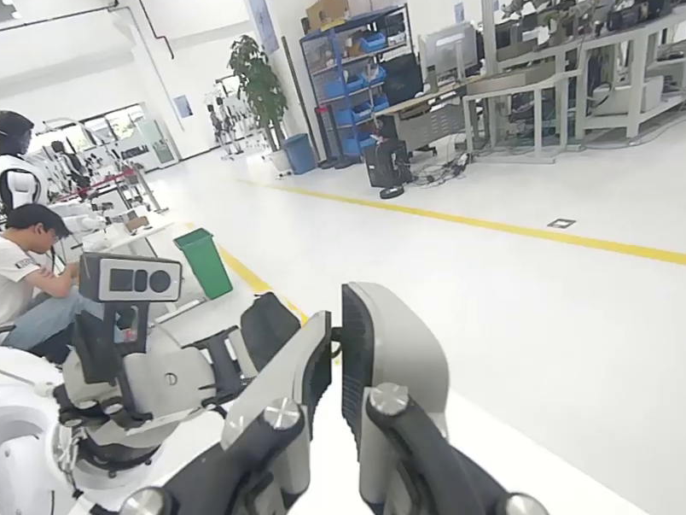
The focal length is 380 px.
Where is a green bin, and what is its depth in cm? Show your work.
Location: (196, 244)
Edges: (189, 232), (225, 292)
Size in pixels = √((225 − 189)² + (292 − 232)²) = 70 px
Real size ≈ 51.5 cm
Distance = focal length × real size ÷ size in pixels = 380 × 51.5 ÷ 70 = 279.6 cm
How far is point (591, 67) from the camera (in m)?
3.255
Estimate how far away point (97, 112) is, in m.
6.280
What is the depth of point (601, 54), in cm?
321.9
